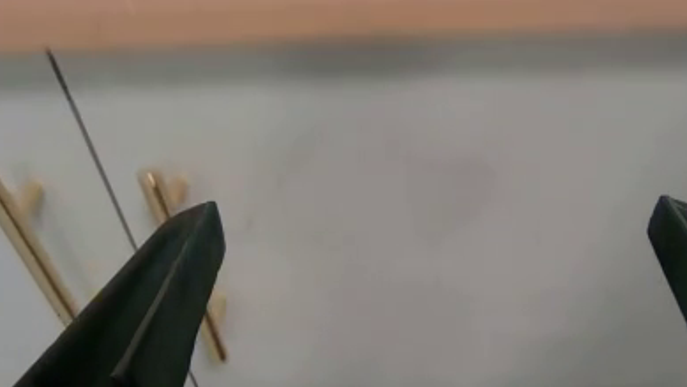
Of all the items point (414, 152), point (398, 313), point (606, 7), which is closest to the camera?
point (606, 7)

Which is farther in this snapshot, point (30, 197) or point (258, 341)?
point (258, 341)

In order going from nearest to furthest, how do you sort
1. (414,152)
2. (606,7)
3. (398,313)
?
(606,7) → (414,152) → (398,313)

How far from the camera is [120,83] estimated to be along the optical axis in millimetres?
274

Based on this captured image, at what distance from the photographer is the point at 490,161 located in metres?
0.298

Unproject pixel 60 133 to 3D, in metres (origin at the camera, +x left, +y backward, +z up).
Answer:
(0.134, -0.292, 0.028)

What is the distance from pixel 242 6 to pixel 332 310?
0.677 feet

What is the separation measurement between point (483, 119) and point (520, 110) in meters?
0.018

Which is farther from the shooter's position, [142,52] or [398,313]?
[398,313]

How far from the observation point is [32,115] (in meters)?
0.286

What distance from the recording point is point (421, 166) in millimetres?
301

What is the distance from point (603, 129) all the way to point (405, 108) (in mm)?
102

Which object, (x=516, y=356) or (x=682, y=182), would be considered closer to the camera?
(x=682, y=182)

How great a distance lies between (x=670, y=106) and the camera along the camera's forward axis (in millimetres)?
275

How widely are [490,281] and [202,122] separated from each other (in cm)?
19.8

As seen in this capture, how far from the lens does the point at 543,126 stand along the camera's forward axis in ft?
0.932

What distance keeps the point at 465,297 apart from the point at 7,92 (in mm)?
273

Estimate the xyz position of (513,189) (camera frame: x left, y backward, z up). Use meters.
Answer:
(-0.093, -0.310, 0.002)

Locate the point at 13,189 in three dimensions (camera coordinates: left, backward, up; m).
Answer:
(0.170, -0.315, 0.001)

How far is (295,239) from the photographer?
1.103ft

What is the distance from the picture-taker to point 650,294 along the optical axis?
366mm

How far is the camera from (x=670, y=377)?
1.422ft

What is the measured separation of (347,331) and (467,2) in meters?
0.237
